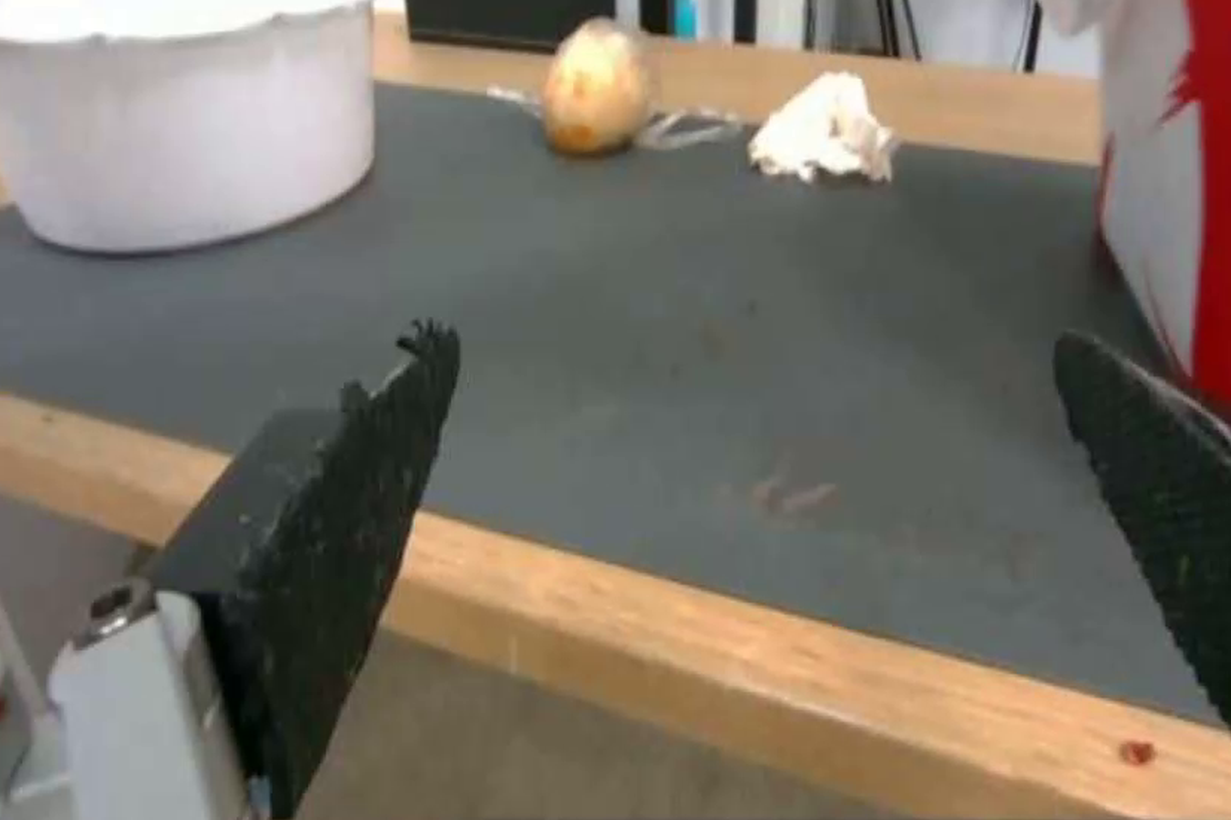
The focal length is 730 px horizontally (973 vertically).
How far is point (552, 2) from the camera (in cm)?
75.0
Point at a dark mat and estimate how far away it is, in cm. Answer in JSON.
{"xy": [655, 308], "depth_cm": 36.4}
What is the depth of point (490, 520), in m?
0.259
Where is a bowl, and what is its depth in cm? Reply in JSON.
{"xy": [167, 100], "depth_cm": 36.2}
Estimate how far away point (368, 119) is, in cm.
47.1
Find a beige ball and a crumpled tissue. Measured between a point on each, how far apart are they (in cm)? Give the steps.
Beige ball: pixel (593, 87), depth ≈ 50.7 cm
Crumpled tissue: pixel (825, 128), depth ≈ 52.1 cm
Offset in the image plane ≈ 16.6 cm
Depth offset = 52.1 - 50.7 = 1.4 cm
Distance = √(offset in the image plane² + depth offset²) = √(16.6² + 1.4²) = 16.7 cm
